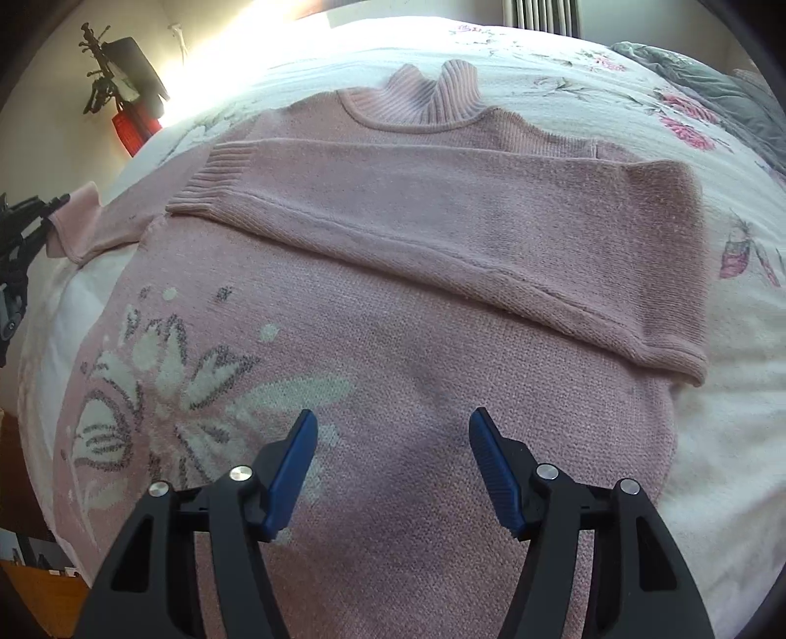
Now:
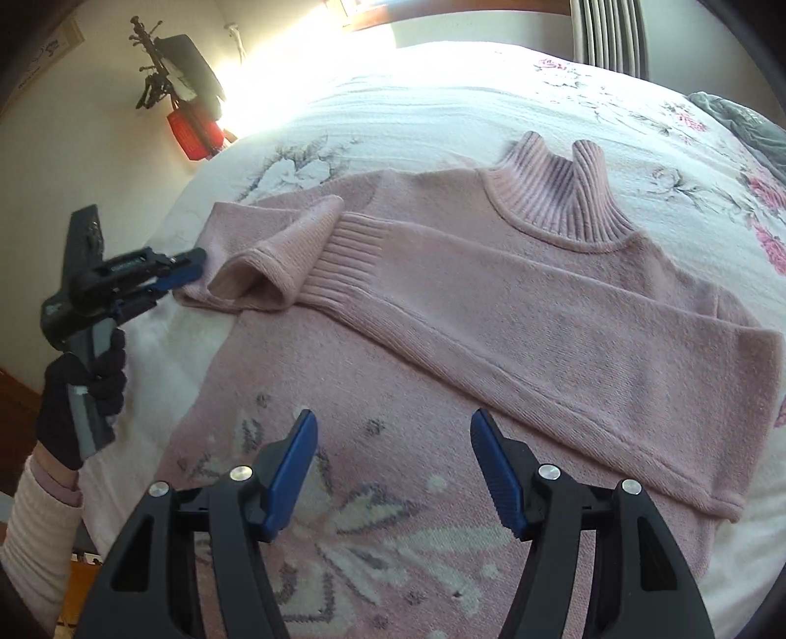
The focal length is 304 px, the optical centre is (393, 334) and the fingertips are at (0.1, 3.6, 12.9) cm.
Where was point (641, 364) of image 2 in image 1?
[496, 201]
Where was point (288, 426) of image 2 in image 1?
[158, 308]
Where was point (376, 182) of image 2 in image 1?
[256, 119]
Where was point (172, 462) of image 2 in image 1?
[78, 370]
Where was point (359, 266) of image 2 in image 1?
[229, 175]
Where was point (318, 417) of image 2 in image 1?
[182, 294]
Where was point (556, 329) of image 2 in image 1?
[396, 186]
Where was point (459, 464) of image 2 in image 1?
[290, 310]
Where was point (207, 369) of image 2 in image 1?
[113, 287]
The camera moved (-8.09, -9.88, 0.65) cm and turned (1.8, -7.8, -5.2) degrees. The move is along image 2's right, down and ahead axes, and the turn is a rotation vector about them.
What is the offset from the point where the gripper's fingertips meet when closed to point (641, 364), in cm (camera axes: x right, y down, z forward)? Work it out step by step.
In image 1: (496, 201)
Lens distortion: too large to triangulate
Depth by eye ≈ 16.9 cm
Right of the camera ≈ 18.4 cm
Down from the camera ≈ 2.2 cm
From the fingertips = (right, down, depth) - fingertips = (18.4, 2.2, 16.9) - (0.1, 3.6, 12.9) = (18.3, -1.4, 4.0) cm
Would the fingertips close on that exact spot? no
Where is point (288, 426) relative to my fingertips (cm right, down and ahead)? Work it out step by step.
In image 1: (158, 308)
Lens distortion: too large to triangulate
Depth by eye ≈ 20.7 cm
Right of the camera ≈ -7.8 cm
Down from the camera ≈ 6.8 cm
From the fingertips = (right, down, depth) - fingertips = (-7.8, 6.8, 20.7) - (0.1, 3.6, 12.9) = (-7.9, 3.2, 7.8) cm
Would the fingertips close on that exact spot? no
